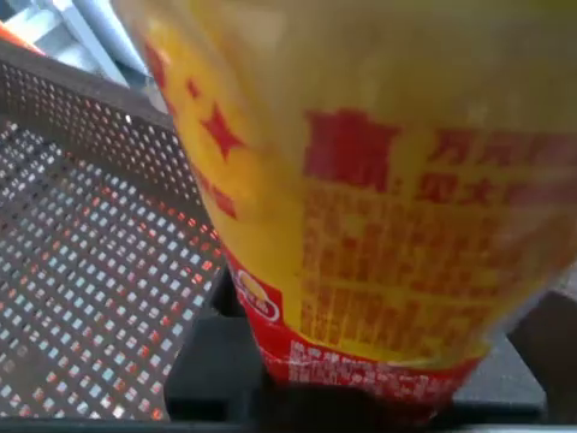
- Depth reading at pixel x=70, y=310? Roughly is fine.
- approx. 0.28 m
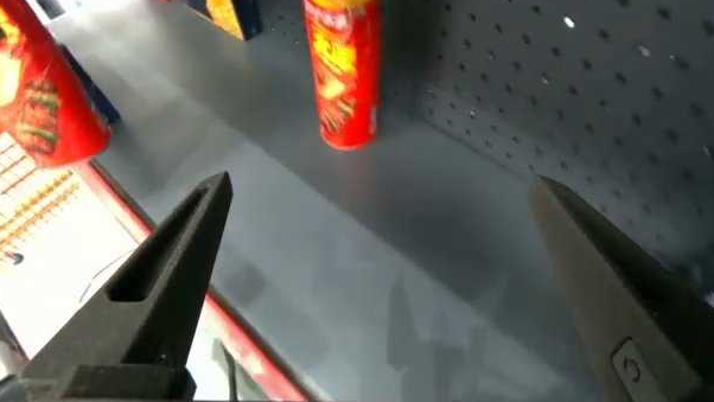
- Depth reading at the standing can at x=338, y=62? Roughly is fine.
- approx. 0.34 m
